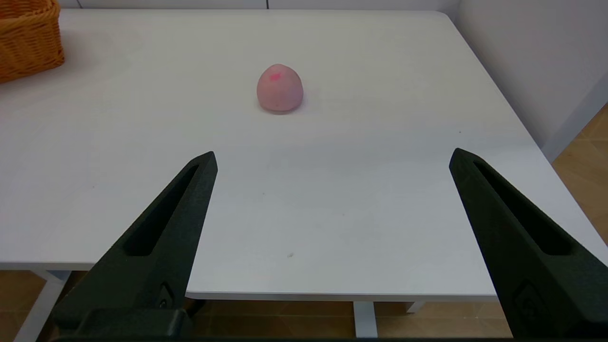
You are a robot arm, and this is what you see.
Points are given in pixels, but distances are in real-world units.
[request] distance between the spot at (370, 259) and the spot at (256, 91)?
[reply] 29 centimetres
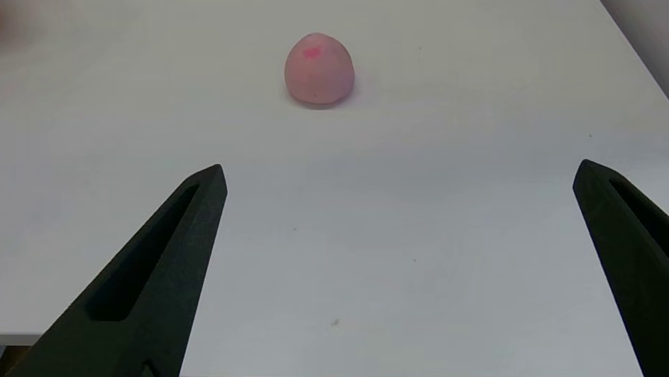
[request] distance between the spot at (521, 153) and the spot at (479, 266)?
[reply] 12 centimetres
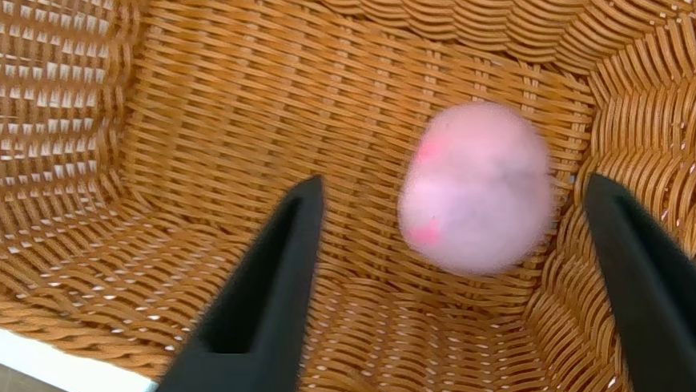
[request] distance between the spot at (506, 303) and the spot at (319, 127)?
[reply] 13 centimetres
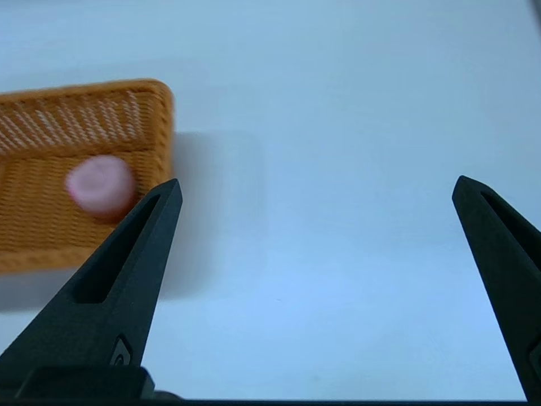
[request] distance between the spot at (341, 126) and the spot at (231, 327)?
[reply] 26 centimetres
